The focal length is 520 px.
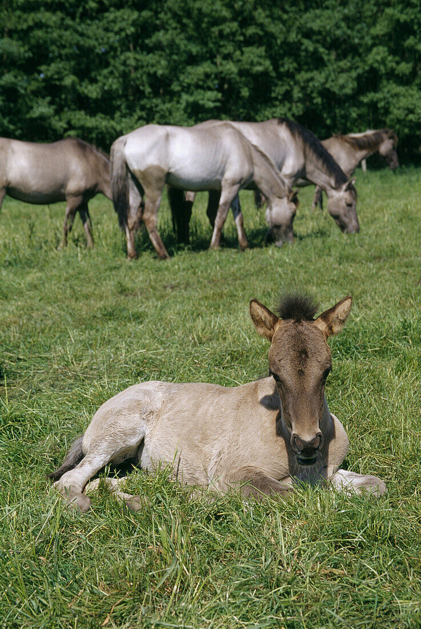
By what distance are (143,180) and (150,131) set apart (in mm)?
932

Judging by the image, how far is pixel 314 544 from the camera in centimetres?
235

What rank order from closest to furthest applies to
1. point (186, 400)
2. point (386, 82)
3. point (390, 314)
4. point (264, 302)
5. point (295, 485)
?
point (295, 485) → point (186, 400) → point (390, 314) → point (264, 302) → point (386, 82)

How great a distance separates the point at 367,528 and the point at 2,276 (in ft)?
24.0

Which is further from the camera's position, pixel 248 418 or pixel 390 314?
pixel 390 314

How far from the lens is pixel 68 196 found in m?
11.4

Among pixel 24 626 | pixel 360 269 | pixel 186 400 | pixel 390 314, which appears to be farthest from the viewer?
pixel 360 269

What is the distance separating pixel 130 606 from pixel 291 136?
11.5 metres

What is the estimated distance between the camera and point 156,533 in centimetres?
249

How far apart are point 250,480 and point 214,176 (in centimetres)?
821

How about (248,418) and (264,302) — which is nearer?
(248,418)

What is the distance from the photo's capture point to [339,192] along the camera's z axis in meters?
11.9

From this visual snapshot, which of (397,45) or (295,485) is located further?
(397,45)

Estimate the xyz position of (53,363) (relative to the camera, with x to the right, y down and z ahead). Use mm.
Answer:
(-1528, 481, 5016)

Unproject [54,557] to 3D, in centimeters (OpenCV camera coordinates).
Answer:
(-71, 110, 235)

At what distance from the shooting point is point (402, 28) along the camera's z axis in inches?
1160

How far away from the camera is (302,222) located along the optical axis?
12.7m

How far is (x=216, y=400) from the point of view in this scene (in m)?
3.48

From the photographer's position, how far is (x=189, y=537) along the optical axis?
2.41 meters

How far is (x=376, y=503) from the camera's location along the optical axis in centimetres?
264

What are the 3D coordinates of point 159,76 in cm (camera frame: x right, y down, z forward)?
(-311, -1435, 3119)

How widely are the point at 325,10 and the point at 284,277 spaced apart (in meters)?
31.8

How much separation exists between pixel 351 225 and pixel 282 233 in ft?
6.16
